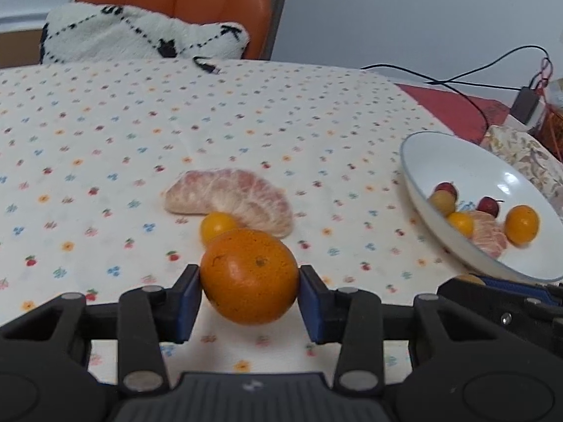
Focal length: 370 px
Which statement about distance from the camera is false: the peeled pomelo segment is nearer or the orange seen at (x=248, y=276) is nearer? The peeled pomelo segment is nearer.
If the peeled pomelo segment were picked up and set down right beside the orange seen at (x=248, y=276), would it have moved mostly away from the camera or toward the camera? Toward the camera.
